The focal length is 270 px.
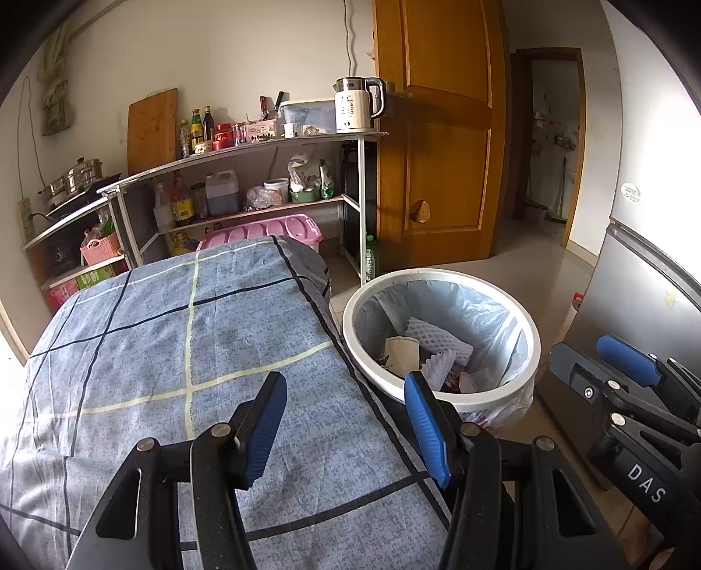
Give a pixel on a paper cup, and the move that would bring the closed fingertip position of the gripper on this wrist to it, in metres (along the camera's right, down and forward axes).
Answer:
[400,352], offset (0.071, 0.026, 0.221)

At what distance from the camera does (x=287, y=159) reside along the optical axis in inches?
49.30

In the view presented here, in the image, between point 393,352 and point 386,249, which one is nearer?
point 393,352

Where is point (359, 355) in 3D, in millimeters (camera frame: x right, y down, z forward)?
(12, 47, 260)

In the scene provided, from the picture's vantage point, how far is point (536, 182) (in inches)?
90.25

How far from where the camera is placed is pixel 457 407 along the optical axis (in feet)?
0.676

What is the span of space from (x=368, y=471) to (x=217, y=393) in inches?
6.03

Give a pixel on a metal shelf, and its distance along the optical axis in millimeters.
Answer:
(361, 190), 1019 millimeters

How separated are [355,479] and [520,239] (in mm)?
2356

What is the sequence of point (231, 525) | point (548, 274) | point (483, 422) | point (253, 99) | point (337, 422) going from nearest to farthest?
point (231, 525)
point (337, 422)
point (483, 422)
point (253, 99)
point (548, 274)

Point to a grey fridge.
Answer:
(648,285)

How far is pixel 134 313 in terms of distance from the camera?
332 millimetres

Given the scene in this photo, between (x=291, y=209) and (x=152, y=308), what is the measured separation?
43.68 inches

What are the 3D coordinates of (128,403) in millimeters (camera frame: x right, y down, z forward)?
(-233, 103, 202)

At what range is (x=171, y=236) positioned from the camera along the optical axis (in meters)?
1.192

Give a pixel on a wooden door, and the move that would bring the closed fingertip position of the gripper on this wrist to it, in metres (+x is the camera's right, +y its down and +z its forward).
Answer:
(437, 132), offset (0.434, -0.872, 0.911)

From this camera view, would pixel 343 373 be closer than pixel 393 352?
Yes

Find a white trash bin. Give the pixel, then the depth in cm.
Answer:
(532, 332), 26.9 cm

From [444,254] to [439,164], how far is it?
520 millimetres

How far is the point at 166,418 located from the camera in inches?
7.71

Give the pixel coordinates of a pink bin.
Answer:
(267,229)

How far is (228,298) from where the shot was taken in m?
0.351

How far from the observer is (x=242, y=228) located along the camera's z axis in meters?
1.181
